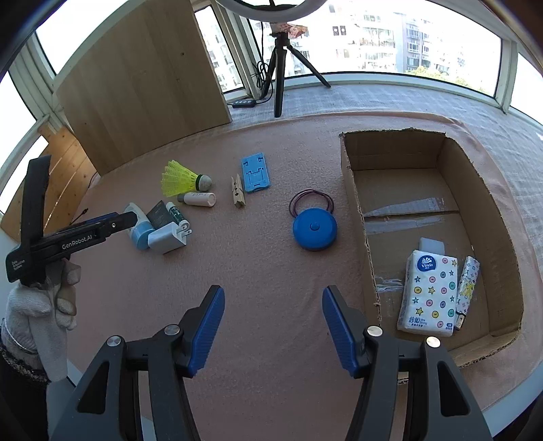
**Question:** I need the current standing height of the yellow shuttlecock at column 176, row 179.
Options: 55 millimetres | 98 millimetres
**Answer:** 55 millimetres

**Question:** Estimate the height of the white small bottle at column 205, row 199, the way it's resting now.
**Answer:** 19 millimetres.

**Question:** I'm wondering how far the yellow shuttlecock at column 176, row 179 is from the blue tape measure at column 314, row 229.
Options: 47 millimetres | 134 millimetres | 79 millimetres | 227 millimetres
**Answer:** 227 millimetres

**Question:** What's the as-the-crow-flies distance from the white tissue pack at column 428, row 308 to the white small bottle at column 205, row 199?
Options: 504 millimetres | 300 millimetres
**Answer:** 300 millimetres

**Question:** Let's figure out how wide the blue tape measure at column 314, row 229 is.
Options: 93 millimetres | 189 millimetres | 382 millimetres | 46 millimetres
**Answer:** 46 millimetres

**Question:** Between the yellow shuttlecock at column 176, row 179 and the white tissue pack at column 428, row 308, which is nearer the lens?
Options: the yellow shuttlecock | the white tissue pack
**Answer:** the white tissue pack

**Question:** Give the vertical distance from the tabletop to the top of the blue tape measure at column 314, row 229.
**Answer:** 15 millimetres.

